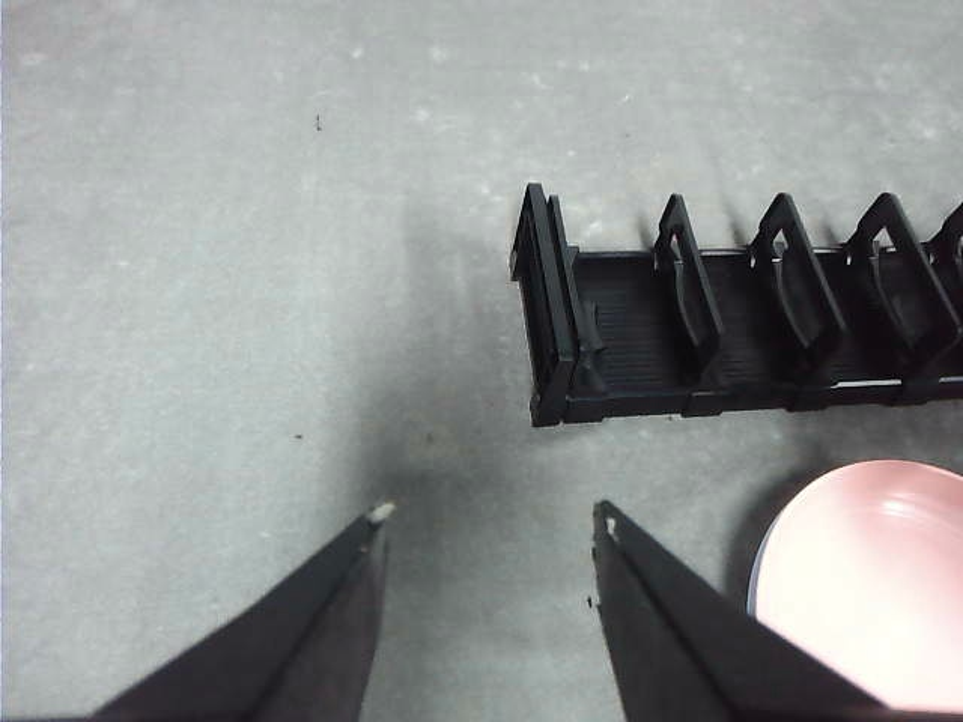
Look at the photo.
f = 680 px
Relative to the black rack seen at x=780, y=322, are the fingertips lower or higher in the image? Lower.
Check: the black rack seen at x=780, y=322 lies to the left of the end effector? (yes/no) No.
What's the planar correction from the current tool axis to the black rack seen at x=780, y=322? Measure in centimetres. Right: 18.0 cm, down: 5.7 cm.
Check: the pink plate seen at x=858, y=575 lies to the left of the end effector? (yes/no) No.
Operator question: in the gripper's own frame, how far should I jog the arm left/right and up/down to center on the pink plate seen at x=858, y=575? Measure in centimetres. Right: 20.0 cm, down: 17.2 cm.
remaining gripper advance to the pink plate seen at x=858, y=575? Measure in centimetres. 20.8 cm.
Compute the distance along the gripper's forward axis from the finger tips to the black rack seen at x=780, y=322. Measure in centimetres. 31.0 cm.
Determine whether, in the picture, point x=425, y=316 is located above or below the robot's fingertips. Above.
